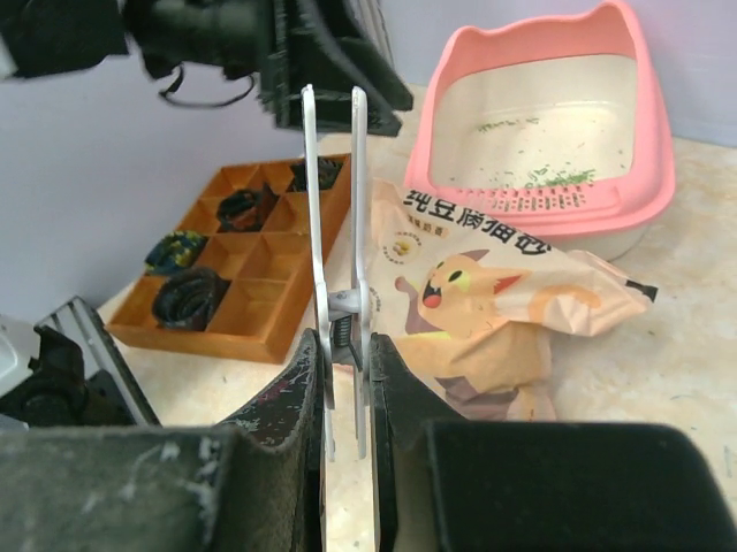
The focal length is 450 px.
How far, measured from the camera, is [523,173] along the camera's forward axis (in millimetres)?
616

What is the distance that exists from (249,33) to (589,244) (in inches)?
14.07

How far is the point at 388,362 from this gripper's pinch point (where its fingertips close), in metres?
0.038

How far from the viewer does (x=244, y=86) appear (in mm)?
777

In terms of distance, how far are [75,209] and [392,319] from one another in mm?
569

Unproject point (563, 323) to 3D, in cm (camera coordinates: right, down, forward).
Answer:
(15.3, 3.4, 35.1)

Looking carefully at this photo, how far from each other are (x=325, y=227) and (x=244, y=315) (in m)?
0.160

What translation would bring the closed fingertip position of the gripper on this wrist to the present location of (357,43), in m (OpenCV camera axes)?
(-0.005, -0.201, 0.194)

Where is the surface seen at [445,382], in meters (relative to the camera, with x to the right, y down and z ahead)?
(0.060, 0.081, 0.354)

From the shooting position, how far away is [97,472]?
0.103 feet

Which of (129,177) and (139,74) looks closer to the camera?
(139,74)

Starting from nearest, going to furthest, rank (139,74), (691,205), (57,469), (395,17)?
(57,469)
(691,205)
(139,74)
(395,17)

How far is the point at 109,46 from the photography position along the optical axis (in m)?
0.292

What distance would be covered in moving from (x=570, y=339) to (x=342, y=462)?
0.825 feet

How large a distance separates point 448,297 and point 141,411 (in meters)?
0.409

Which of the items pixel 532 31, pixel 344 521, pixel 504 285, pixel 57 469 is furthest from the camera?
pixel 532 31

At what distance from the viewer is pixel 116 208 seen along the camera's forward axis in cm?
72.5

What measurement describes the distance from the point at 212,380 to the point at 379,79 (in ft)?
1.280

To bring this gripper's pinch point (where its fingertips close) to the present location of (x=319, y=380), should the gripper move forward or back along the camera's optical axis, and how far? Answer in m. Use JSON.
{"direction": "back", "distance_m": 0.048}

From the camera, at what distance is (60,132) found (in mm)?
631

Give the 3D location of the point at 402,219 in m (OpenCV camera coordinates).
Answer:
(0.034, -0.061, 0.457)

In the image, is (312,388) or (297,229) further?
(297,229)

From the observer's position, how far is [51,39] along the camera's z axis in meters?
0.278

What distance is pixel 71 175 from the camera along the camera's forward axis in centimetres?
66.2

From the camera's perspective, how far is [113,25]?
11.28 inches

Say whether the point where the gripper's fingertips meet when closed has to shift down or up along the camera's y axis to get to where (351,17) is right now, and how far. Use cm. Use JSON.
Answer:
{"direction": "up", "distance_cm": 21.7}
